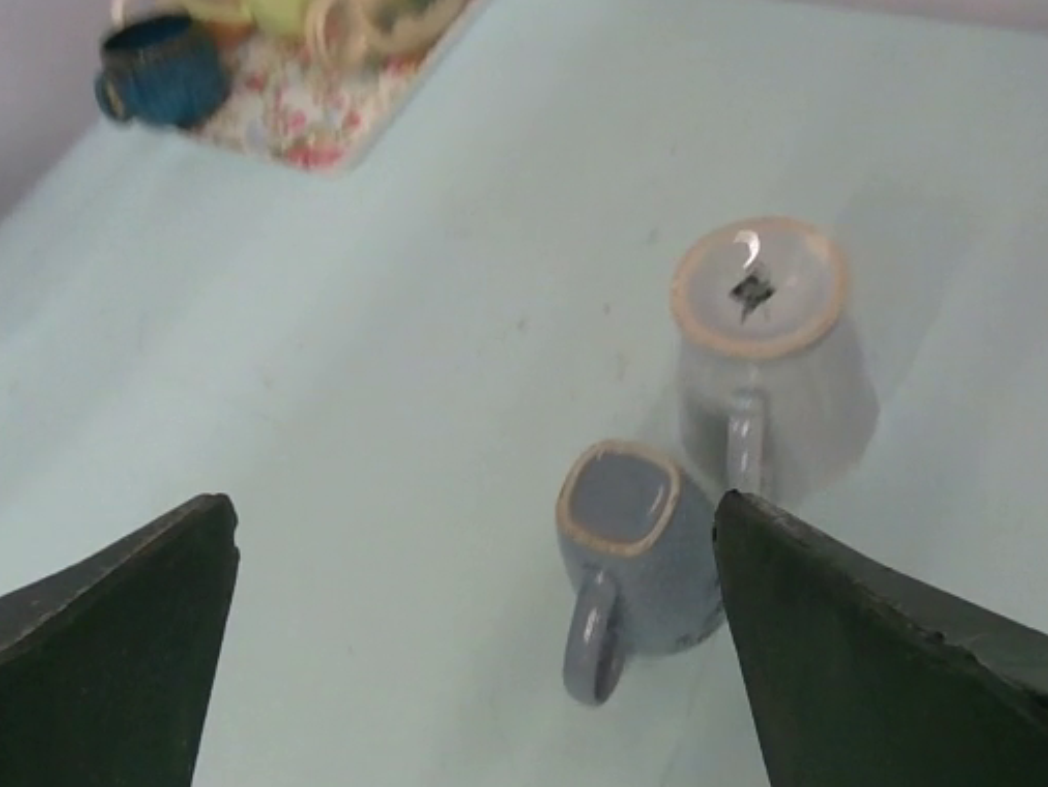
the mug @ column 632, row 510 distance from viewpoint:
31.3 centimeters
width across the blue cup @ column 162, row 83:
9.0 centimeters
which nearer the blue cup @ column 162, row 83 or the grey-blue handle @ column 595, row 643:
The grey-blue handle
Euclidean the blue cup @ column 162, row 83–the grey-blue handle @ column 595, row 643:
54.8 centimeters
